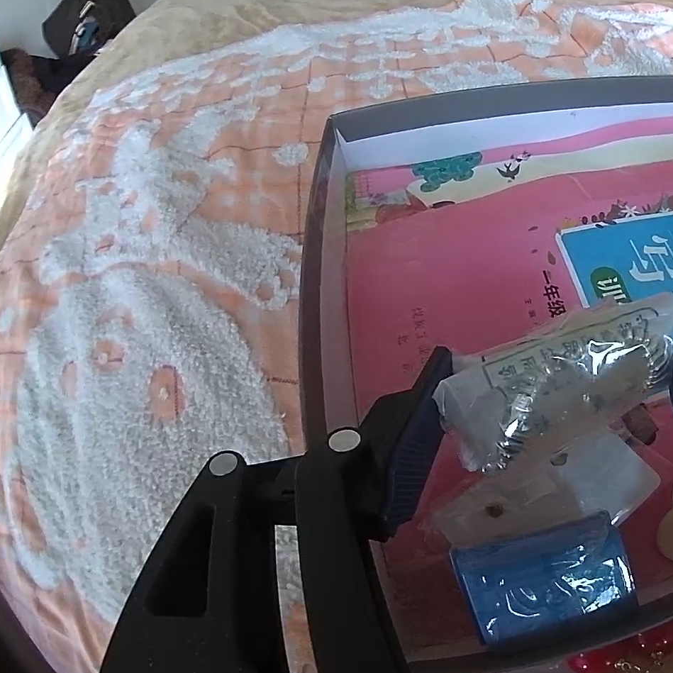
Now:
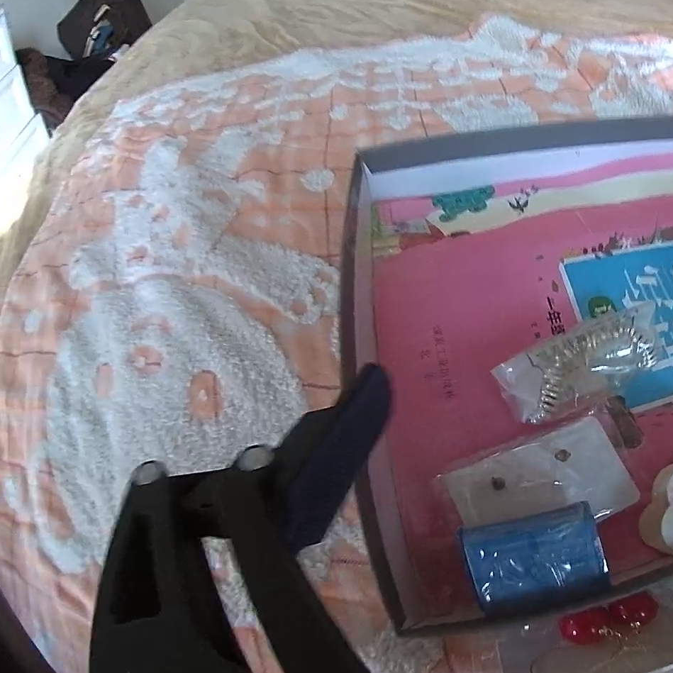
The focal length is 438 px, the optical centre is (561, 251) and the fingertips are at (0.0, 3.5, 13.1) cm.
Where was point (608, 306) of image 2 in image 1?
[614, 279]
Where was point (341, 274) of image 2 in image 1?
[305, 251]
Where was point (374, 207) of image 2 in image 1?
[349, 178]
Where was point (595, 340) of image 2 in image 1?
[600, 318]
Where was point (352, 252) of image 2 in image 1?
[320, 227]
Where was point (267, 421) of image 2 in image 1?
[229, 421]
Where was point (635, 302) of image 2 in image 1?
[645, 274]
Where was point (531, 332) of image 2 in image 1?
[525, 310]
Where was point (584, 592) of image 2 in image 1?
[606, 622]
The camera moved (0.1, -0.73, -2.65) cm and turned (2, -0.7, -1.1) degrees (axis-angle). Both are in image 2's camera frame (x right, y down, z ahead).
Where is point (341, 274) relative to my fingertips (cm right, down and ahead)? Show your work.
In image 1: (305, 251)
Lens distortion: too large to triangulate
Estimated depth ≈ 16.6 cm
Right of the camera ≈ -9.2 cm
Down from the camera ≈ 1.0 cm
Offset = (right, down, depth) − fingertips = (-9.2, 1.0, 16.6) − (0.0, 3.5, 13.1) = (-9.2, -2.5, 3.5) cm
If I closed now, would that point be between the fingertips? no
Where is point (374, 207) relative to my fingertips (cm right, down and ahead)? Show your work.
In image 1: (349, 178)
Lens distortion: too large to triangulate
Estimated depth ≈ 23.9 cm
Right of the camera ≈ -11.0 cm
Down from the camera ≈ -2.6 cm
Offset = (right, down, depth) − fingertips = (-11.0, -2.6, 23.9) − (0.0, 3.5, 13.1) = (-11.0, -6.1, 10.8) cm
If I closed now, would that point be between the fingertips? no
